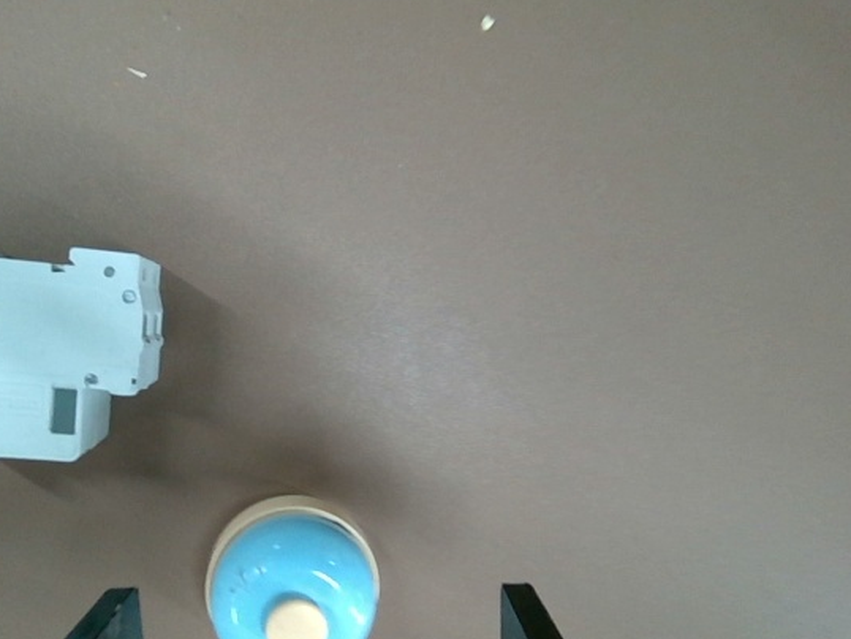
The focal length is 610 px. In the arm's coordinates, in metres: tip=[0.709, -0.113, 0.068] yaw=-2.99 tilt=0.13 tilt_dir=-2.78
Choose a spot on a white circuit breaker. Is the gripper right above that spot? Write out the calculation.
White circuit breaker: pixel (18, 348)
Where the gripper would land: (310, 538)
Gap right in the picture ~ -0.087 m
Gap up in the picture ~ 0.066 m
Picture right, in the arm's axes = (cos(yaw), sin(yaw)) = (cos(-2.99), sin(-2.99)) = (-0.989, -0.151)
Picture up, in the arm's axes = (-sin(yaw), cos(yaw)) = (0.151, -0.989)
Move = gap right * picture right + gap up * picture up = -0.087 * (-0.989, -0.151) + 0.066 * (0.151, -0.989) = (0.096, -0.052) m
New position = tip + move = (0.709, -0.113) + (0.096, -0.052) = (0.805, -0.165) m
Distance to move = sqrt(0.096**2 + (-0.052)**2) = 0.109 m
Lined up (within 0.02 m)? 0.109 >= 0.02, so no
